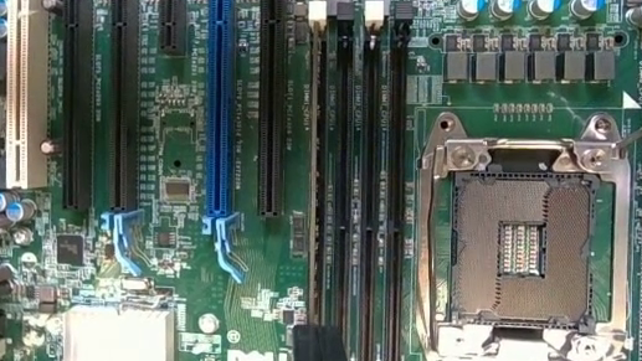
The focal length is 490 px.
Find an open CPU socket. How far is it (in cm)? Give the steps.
Location: (528, 236)
Endpoints: (418, 251), (627, 255)
Apparent size = sqrt((627 - 418)^2 + (255 - 251)^2) = 209 px
True size ≈ 7.7 cm
Distance = focal length * true size / apparent size = 490 * 7.7 / 209 = 18.1 cm
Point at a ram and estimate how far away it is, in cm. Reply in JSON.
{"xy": [318, 175], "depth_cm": 19.4}
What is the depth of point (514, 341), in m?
0.18
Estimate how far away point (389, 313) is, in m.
0.19
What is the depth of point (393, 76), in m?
0.19
